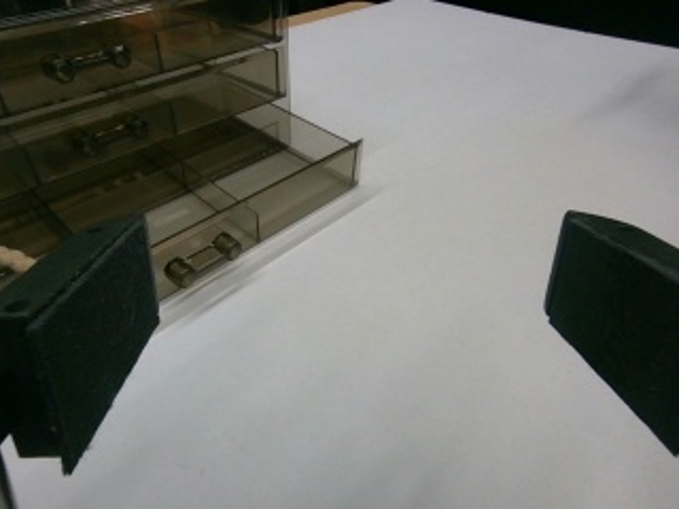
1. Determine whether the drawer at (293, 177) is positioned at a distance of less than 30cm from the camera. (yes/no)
yes
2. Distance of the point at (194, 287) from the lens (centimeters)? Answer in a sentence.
The point at (194, 287) sits 21.5cm from the camera.
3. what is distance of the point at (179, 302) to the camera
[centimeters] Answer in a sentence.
From the viewpoint of this photo, the point at (179, 302) is 20.8cm away.
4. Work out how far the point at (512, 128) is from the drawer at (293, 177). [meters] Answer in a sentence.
The point at (512, 128) and the drawer at (293, 177) sit about 0.203m from each other.
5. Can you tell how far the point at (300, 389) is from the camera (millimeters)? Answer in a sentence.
In camera coordinates, the point at (300, 389) has a depth of 175mm.
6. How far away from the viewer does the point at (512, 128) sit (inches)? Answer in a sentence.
Measured from the camera, the point at (512, 128) is 13.9in away.
